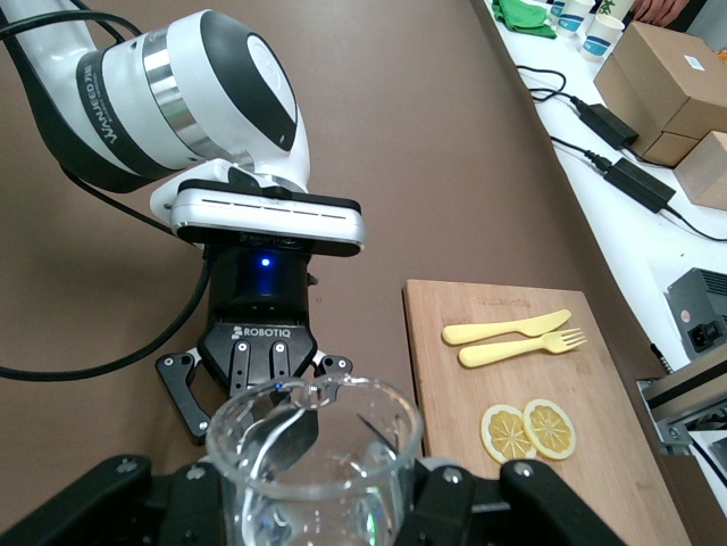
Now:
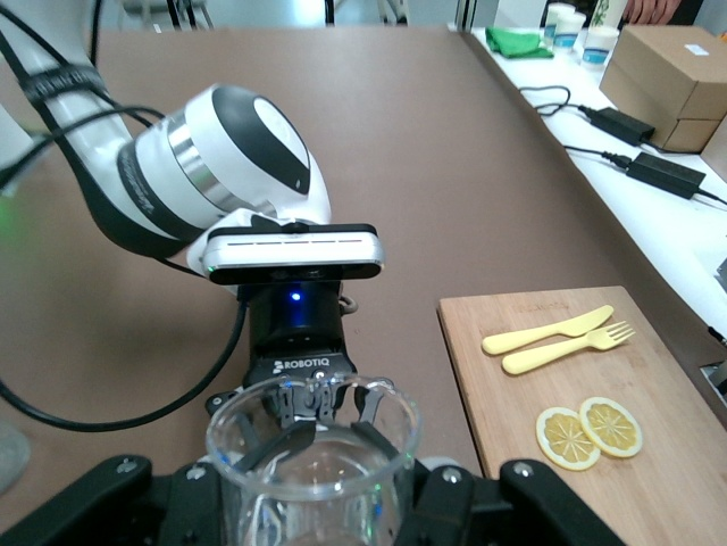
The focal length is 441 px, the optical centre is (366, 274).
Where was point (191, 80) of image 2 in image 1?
out of view
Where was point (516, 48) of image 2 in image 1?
[520, 20]
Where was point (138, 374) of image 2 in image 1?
[77, 316]
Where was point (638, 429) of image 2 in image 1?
[574, 434]
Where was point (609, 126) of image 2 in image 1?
[596, 124]
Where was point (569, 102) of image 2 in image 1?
[563, 91]
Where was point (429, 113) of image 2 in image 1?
[423, 75]
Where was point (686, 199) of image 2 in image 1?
[653, 213]
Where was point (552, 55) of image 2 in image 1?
[555, 35]
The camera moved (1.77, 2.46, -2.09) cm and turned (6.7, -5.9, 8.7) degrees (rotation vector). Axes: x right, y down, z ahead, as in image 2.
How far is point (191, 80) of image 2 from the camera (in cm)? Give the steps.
In image 1: out of view, so can't triangulate
Depth by eye ≈ 97.0 cm
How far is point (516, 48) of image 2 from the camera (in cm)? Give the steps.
In image 1: (520, 20)
Lens distortion: small
Corrected for the turn = (520, 20) rotated by (-6.7, 5.9, -8.7) degrees = (525, 54)
Parallax in x = 525 - 516 = 9 px, too small to triangulate
Depth by eye ≈ 113.4 cm
